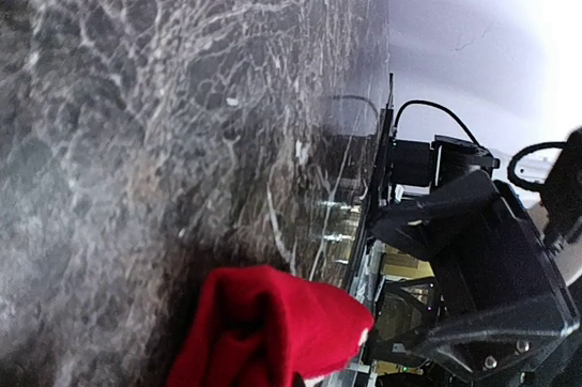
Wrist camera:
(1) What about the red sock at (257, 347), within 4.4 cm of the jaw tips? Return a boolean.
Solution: True
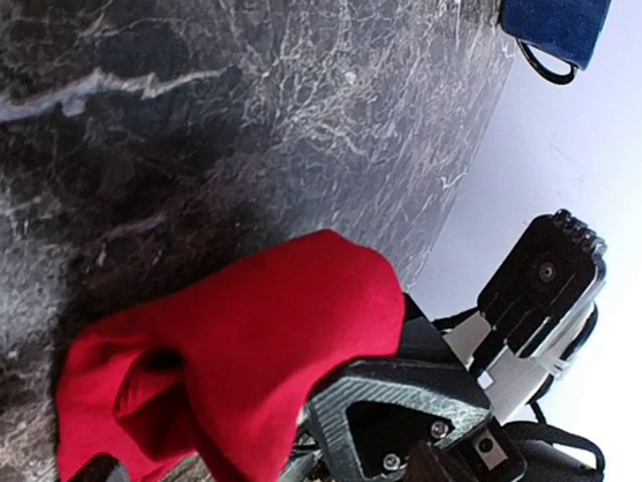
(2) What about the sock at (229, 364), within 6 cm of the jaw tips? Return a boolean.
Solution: True
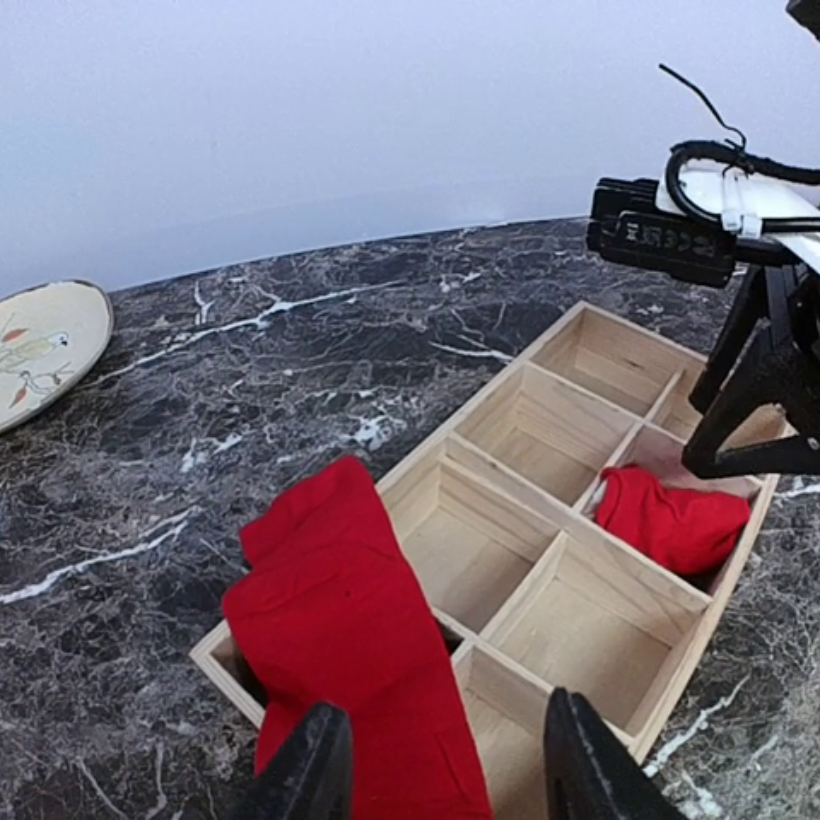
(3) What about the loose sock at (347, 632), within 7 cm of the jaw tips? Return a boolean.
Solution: False
